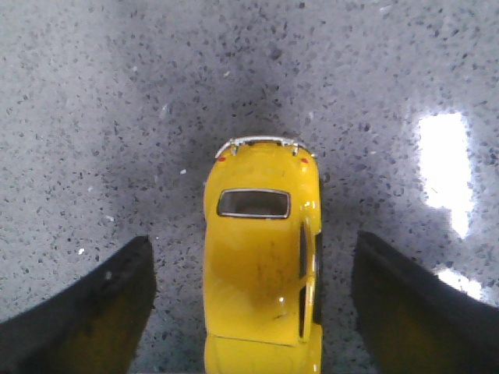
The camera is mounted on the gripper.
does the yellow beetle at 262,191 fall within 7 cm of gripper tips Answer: yes
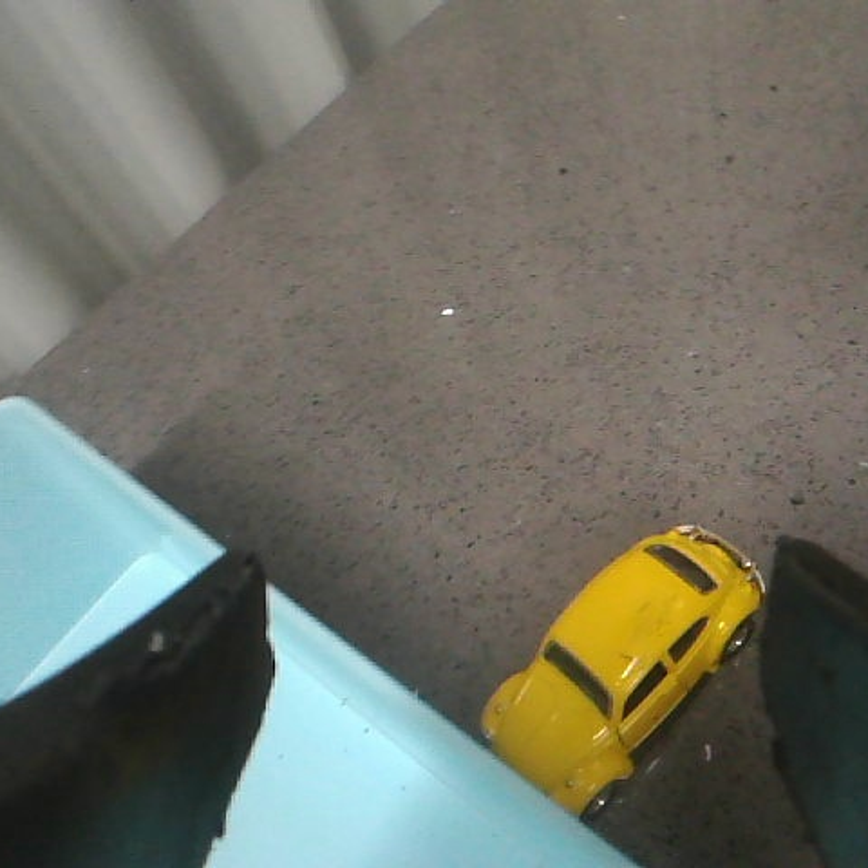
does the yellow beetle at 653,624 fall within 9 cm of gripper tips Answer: no
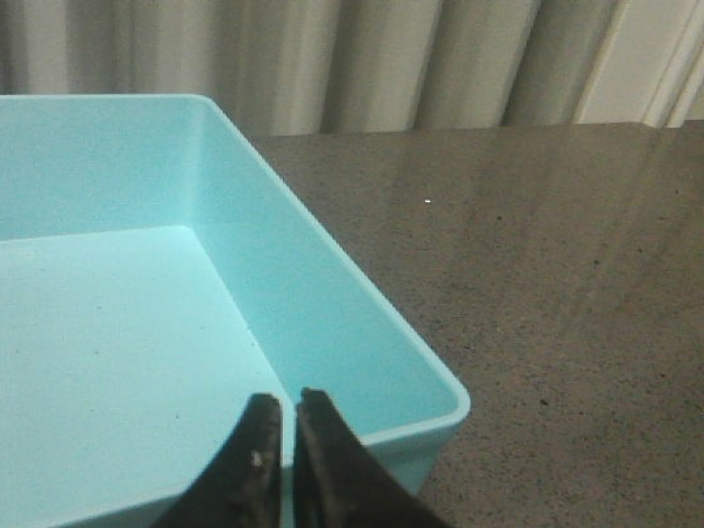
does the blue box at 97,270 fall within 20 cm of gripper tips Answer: no
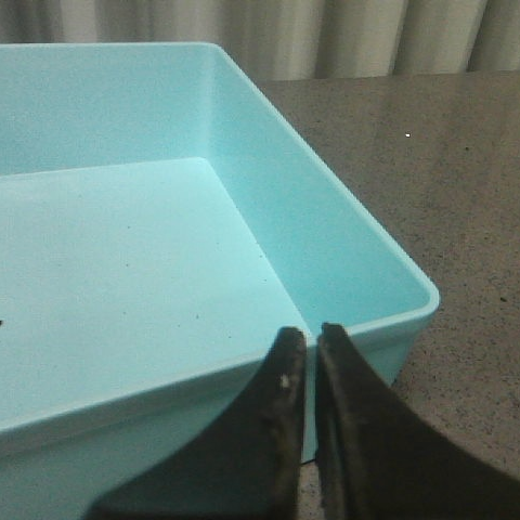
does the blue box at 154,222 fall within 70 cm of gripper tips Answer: yes
